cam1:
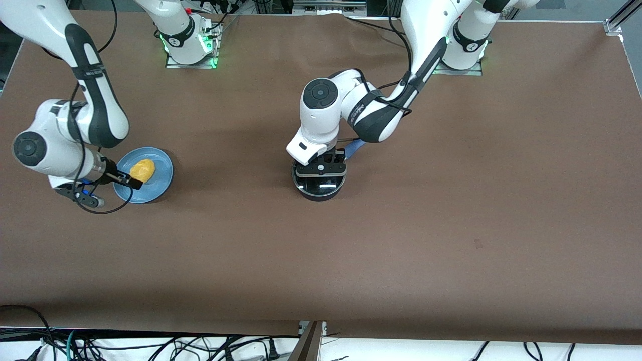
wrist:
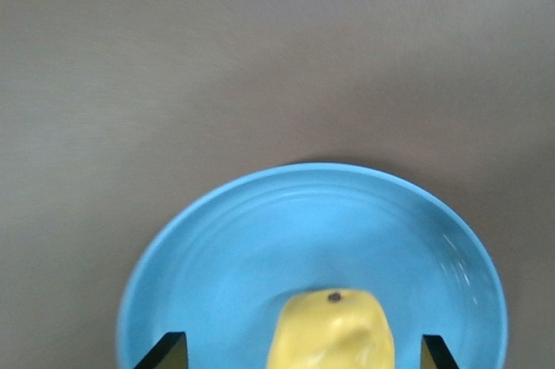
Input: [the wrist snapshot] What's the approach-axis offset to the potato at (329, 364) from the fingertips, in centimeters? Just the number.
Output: 1.3
